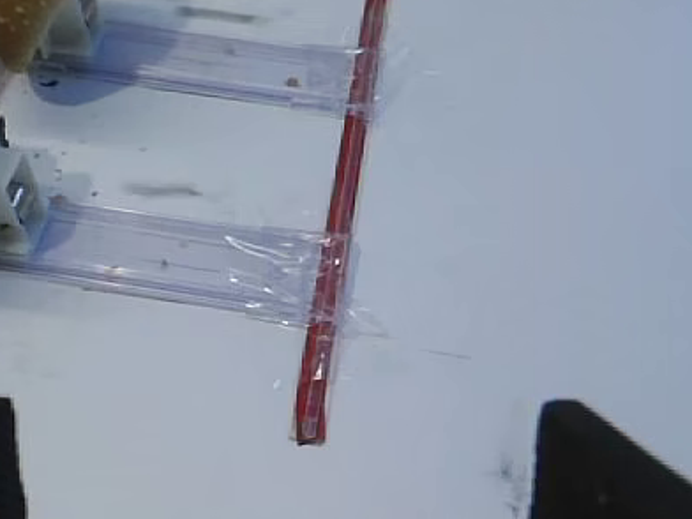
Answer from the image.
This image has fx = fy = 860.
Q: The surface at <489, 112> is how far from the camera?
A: The distance between the lens and the surface at <489, 112> is 39.7 centimetres.
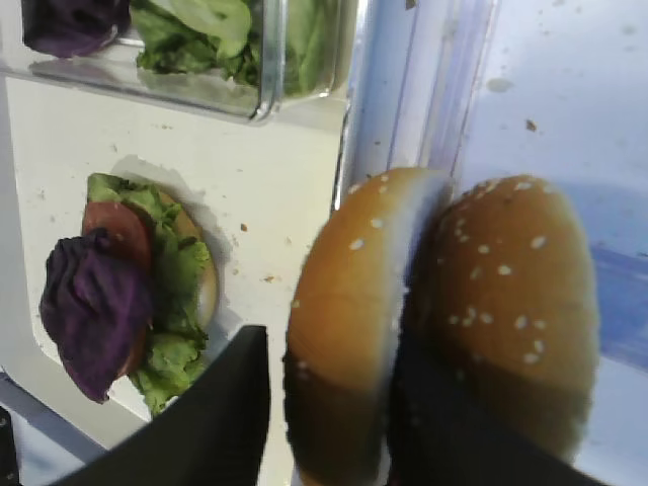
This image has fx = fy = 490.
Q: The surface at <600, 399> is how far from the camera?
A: The distance between the lens and the surface at <600, 399> is 17.3 centimetres.
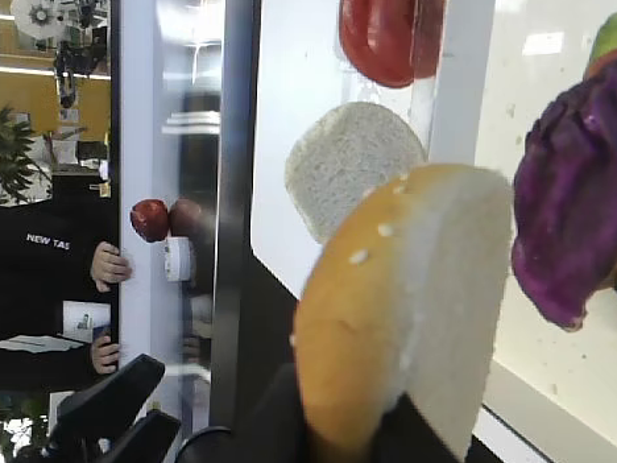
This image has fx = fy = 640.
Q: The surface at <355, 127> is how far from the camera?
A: The distance between the lens and the surface at <355, 127> is 37.3 centimetres.
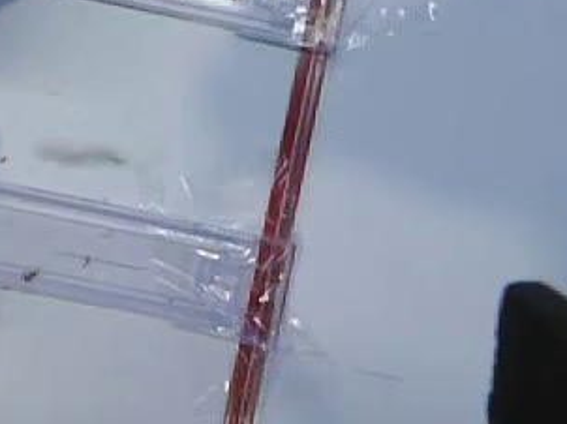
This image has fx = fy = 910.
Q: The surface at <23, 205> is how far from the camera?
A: The distance between the lens and the surface at <23, 205> is 32.3 centimetres.
